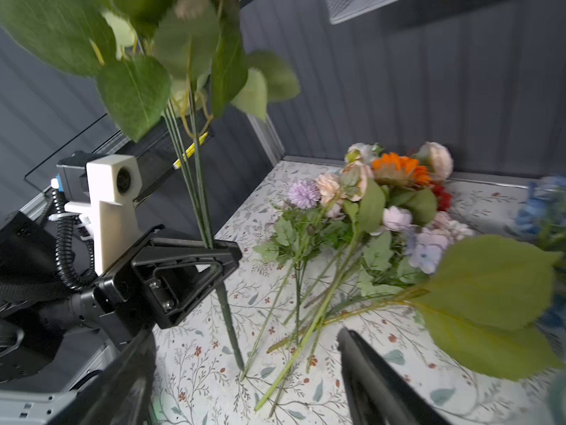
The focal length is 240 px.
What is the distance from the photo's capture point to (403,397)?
7.0cm

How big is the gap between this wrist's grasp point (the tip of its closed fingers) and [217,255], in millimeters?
93

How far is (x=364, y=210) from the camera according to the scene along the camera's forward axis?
0.460 meters

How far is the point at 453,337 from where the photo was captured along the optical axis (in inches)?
13.53

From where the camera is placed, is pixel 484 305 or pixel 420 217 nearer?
pixel 484 305

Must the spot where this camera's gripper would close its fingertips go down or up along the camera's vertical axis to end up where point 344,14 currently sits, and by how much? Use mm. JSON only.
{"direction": "up", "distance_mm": 315}

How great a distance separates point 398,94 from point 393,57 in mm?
73

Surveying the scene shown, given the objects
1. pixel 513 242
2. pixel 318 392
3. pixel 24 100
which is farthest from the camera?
pixel 24 100

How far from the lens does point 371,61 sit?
1.658 ft

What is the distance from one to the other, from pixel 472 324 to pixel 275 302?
31.1 cm

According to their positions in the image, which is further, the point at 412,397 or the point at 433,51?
the point at 433,51

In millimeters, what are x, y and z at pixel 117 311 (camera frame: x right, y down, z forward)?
(-120, 67, 158)

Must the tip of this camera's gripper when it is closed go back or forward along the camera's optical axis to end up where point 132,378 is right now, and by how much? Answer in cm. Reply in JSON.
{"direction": "back", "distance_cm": 2.9}

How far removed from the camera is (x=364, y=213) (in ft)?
1.505

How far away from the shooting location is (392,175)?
43.8cm

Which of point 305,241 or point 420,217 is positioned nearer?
point 420,217

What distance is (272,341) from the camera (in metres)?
0.462

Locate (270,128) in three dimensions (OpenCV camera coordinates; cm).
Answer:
(-5.2, -28.0, 84.5)

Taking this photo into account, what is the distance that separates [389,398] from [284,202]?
0.460m

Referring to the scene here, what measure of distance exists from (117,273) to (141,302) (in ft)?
0.110

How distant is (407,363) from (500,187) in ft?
1.124

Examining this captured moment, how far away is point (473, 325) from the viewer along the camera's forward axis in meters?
0.330

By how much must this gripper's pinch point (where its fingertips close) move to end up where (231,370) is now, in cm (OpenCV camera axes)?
(-8.5, 23.4, 35.8)

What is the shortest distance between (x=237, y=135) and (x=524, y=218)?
0.688m

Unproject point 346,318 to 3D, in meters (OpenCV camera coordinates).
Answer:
(0.107, 0.173, 0.439)

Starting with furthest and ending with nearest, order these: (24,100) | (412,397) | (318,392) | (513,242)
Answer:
1. (24,100)
2. (318,392)
3. (513,242)
4. (412,397)

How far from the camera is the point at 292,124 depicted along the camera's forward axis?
77.8cm
